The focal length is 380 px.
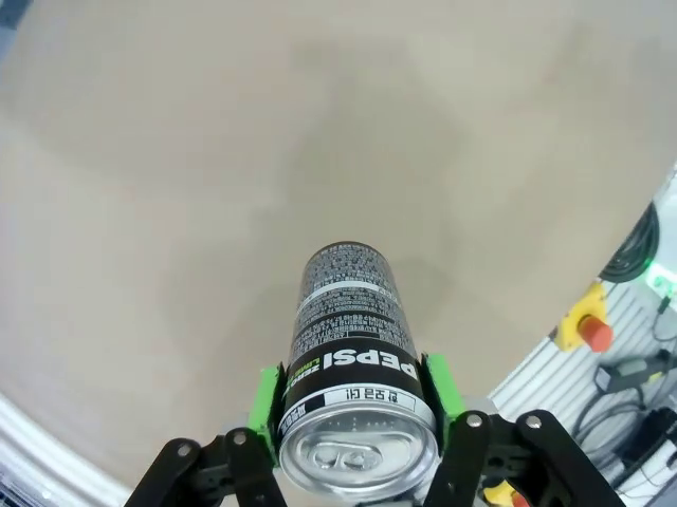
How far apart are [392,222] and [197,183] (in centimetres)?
15.6

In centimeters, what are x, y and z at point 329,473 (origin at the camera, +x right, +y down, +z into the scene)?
(-0.5, 6.6, 11.4)

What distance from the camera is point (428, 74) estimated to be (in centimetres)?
25.9

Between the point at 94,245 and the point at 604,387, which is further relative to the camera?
the point at 604,387

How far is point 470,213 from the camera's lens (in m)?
0.296

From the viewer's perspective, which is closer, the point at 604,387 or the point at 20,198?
the point at 20,198

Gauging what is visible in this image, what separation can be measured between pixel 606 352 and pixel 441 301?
415mm

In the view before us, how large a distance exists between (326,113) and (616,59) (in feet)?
0.916

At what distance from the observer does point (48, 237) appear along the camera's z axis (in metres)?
0.279

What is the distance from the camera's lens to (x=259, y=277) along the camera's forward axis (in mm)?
304

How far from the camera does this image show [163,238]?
0.288 meters

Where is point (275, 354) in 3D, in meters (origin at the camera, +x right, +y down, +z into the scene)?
(-0.062, 0.072, 0.328)

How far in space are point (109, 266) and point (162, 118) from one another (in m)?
0.136

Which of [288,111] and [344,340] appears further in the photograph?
[288,111]

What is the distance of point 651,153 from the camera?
0.282 metres

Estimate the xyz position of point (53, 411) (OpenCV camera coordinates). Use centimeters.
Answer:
(-35.3, 16.6, 34.4)

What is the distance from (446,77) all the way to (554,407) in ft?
1.787

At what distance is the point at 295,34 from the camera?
0.245 metres

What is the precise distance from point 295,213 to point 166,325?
15.5cm

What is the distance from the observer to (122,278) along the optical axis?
297mm

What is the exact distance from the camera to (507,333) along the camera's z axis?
1.098ft

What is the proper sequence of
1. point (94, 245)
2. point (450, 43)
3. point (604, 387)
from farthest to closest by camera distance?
point (604, 387)
point (94, 245)
point (450, 43)

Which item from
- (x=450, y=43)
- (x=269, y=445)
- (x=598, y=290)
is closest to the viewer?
(x=269, y=445)
